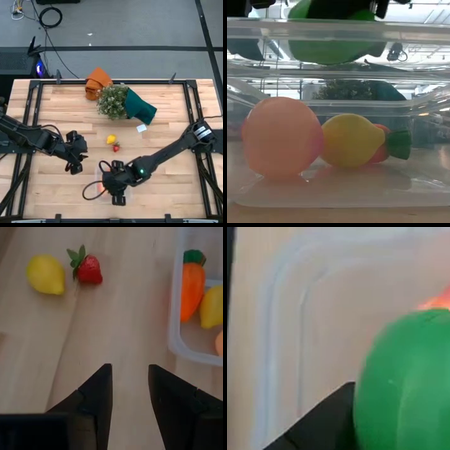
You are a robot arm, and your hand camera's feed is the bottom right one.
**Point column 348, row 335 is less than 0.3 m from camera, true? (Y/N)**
Y

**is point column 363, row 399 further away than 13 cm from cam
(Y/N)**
N

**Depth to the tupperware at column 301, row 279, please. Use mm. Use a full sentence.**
The depth of the tupperware at column 301, row 279 is 221 mm.

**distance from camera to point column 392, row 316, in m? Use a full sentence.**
The camera is separated from point column 392, row 316 by 0.200 m.

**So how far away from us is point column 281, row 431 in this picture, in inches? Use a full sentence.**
The estimated depth of point column 281, row 431 from the camera is 8.4 in.

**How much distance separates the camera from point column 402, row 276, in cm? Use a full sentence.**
In camera coordinates, point column 402, row 276 has a depth of 20.1 cm.

